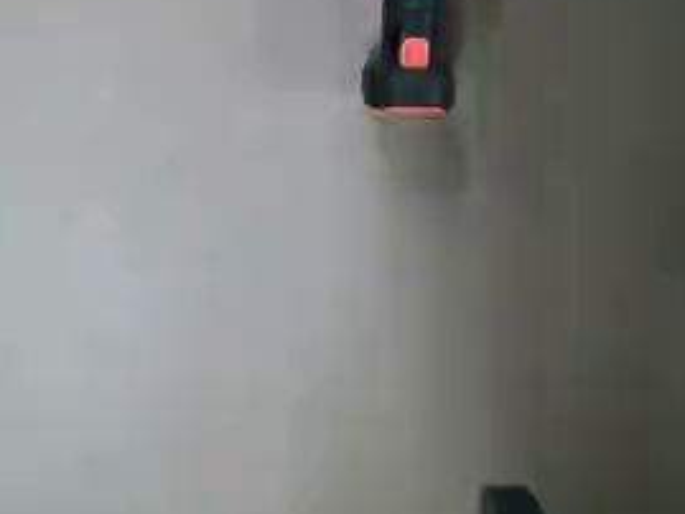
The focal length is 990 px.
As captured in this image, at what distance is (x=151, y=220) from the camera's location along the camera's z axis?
0.607 m

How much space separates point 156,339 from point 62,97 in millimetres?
163

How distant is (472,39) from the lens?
0.594m

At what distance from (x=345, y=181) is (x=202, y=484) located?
0.220 m

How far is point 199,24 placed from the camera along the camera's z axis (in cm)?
58.0

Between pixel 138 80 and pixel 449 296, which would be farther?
pixel 449 296

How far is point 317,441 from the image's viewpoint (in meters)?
0.651

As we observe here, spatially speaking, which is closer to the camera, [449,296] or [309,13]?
[309,13]

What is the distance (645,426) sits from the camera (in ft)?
2.179

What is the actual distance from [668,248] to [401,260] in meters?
0.166

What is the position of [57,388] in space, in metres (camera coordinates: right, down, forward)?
(-0.184, 0.084, 0.630)

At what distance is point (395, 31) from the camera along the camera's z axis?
0.532 m

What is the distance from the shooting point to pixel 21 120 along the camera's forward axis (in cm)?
58.6

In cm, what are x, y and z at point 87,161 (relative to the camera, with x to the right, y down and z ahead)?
(-15.7, -5.9, 59.5)

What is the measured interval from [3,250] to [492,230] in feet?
1.002

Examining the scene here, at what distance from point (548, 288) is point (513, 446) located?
0.351ft

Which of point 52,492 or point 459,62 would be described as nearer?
point 459,62

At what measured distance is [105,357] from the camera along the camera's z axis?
0.627 meters

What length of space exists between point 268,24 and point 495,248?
0.197m

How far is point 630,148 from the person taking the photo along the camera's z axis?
618mm

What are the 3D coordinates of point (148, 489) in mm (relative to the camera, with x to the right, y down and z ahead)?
(-128, 152, 652)
